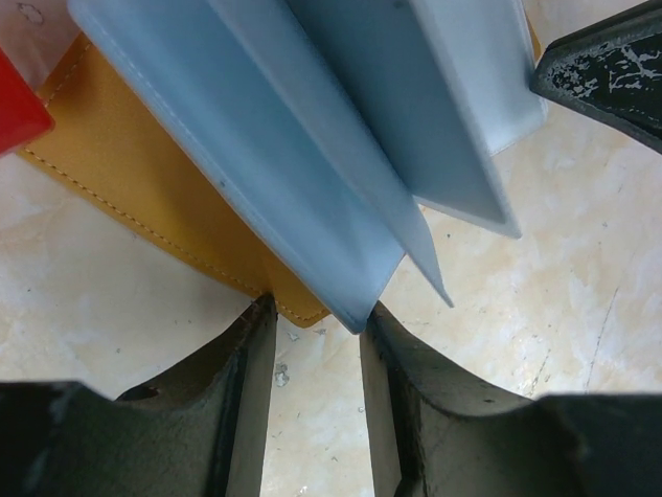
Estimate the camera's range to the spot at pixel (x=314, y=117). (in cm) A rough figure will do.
11 centimeters
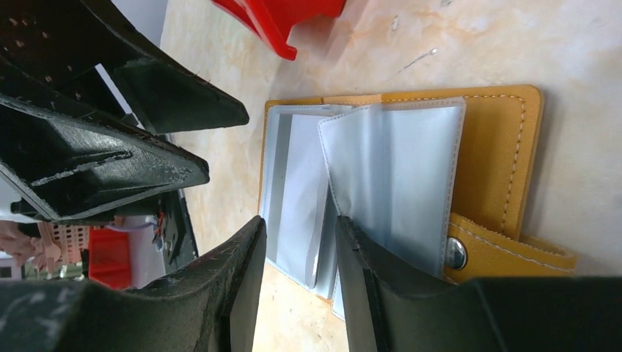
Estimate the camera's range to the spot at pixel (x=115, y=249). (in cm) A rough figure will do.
73 centimeters
